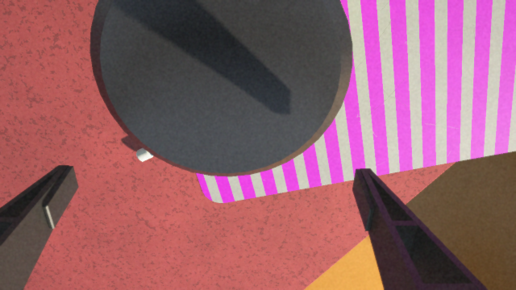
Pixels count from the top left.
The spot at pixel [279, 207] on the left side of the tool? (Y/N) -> N
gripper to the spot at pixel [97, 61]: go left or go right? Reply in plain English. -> Left for the spot at pixel [97, 61].
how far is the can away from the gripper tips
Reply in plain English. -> It measures 1.1 inches.
